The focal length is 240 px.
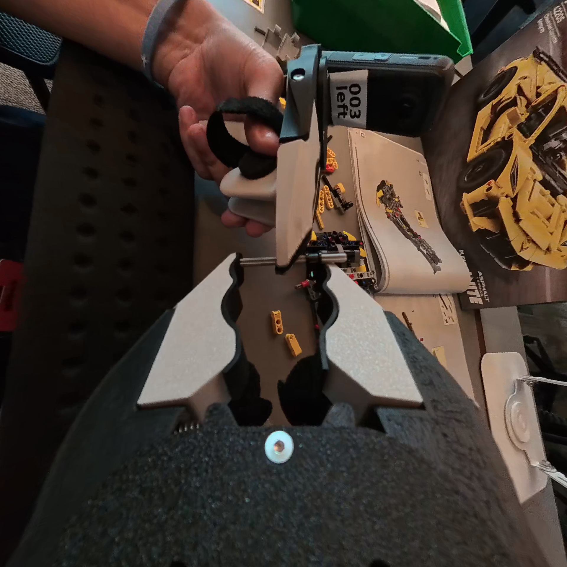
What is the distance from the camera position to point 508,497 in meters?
0.046

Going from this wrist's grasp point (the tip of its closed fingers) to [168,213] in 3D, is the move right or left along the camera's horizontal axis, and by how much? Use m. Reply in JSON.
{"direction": "left", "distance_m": 0.093}

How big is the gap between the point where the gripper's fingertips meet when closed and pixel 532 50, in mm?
486

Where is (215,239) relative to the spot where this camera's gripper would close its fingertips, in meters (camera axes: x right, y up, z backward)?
(-0.065, 0.028, -0.079)

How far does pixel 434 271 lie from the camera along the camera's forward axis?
33.5 centimetres

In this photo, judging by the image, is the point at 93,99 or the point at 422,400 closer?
the point at 422,400

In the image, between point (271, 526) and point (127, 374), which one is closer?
point (271, 526)

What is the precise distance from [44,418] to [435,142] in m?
0.609

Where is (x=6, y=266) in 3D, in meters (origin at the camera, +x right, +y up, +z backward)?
(-0.222, 0.013, -0.191)

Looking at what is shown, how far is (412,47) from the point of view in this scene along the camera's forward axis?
0.371 m

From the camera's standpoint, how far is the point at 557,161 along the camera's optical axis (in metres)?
0.307

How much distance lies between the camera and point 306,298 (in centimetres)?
26.7

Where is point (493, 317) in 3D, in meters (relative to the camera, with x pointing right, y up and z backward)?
(0.402, -0.066, -0.456)

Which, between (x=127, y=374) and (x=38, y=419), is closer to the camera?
(x=127, y=374)

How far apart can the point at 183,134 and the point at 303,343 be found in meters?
0.213

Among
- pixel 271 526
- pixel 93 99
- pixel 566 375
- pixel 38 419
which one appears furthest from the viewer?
pixel 566 375

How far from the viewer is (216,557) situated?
37mm

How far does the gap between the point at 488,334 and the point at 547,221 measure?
211mm

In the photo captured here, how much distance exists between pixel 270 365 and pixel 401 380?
179 millimetres

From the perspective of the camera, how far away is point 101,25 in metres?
0.170

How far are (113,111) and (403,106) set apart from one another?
0.220 m

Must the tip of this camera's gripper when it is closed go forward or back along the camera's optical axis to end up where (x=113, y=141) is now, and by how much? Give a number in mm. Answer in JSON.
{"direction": "forward", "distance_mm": 29}

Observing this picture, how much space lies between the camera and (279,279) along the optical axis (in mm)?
256

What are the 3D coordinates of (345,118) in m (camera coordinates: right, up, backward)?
(0.051, 0.137, -0.197)

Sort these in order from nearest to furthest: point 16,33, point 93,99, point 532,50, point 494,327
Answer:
point 93,99
point 16,33
point 532,50
point 494,327

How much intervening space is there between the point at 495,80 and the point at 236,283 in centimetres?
52.1

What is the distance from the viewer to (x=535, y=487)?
399mm
